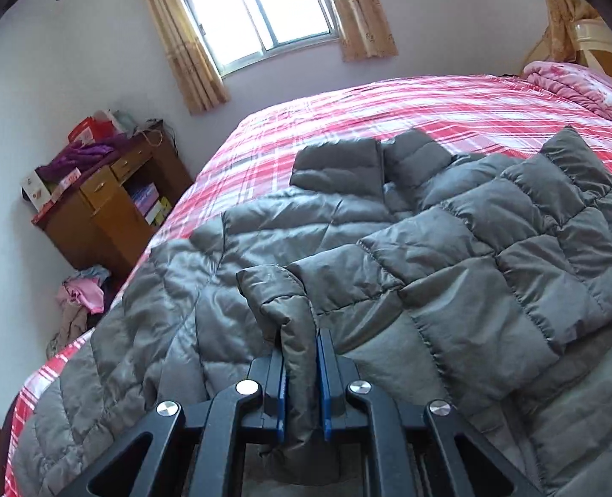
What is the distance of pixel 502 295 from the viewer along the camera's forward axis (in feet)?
0.395

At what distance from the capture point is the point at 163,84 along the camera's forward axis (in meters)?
1.564

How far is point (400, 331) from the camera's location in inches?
5.01

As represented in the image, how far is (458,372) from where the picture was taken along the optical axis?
100 mm

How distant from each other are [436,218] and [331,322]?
11.2 centimetres

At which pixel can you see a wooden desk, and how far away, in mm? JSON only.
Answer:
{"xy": [101, 205], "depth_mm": 1074}

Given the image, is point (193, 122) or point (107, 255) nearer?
point (107, 255)

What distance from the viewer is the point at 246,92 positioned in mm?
1712

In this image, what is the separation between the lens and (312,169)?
303mm

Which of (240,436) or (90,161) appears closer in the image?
(240,436)

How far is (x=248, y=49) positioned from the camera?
156.0 centimetres

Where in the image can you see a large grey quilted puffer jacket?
(382, 239)

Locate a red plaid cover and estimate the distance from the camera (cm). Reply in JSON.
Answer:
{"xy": [382, 103], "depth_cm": 63.8}

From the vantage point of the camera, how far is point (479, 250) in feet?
0.486

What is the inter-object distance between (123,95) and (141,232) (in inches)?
53.35

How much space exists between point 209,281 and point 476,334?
0.197 meters

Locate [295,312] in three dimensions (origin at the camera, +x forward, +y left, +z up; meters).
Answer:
(0.106, 0.004, -0.026)

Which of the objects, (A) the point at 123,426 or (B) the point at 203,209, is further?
(B) the point at 203,209

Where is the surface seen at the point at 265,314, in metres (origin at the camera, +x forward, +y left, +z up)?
(0.108, 0.017, -0.028)

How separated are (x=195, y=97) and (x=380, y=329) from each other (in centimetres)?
207.2
